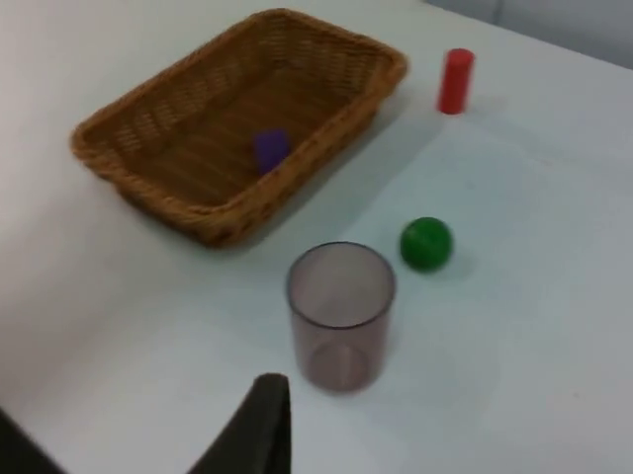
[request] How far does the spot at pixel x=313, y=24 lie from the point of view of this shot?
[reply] The distance between the lens and the spot at pixel x=313, y=24 is 65.8 cm.
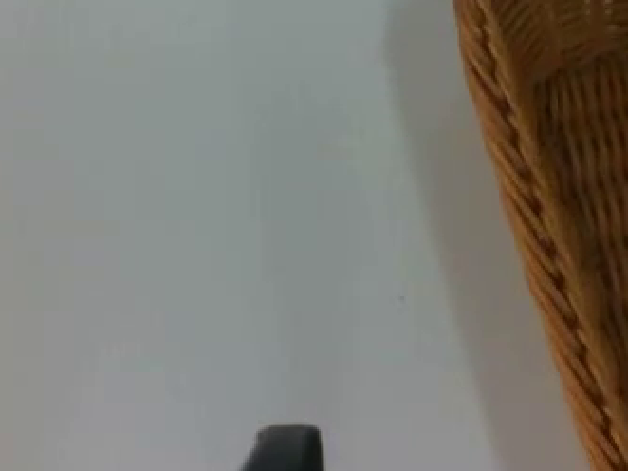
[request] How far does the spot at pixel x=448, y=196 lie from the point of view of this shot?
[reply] The distance between the lens and the spot at pixel x=448, y=196 is 45.7 cm.
